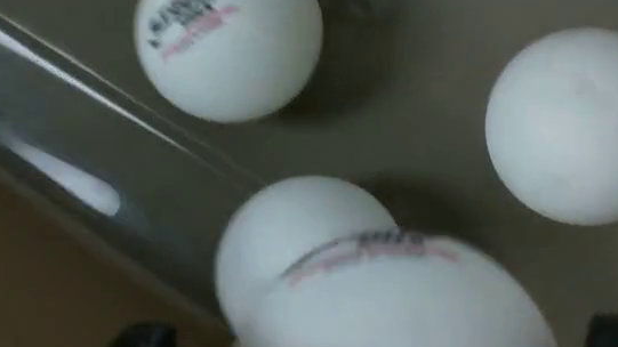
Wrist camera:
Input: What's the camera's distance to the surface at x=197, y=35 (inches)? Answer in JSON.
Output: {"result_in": 8.0}
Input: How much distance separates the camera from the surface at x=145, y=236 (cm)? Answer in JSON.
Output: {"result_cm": 24.4}
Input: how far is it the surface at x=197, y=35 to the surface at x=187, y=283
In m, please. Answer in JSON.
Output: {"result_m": 0.064}
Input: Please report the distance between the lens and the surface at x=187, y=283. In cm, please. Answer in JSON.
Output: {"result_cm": 24.1}
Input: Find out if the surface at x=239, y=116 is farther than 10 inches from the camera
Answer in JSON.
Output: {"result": false}
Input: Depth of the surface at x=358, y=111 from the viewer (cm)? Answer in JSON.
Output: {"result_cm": 23.4}
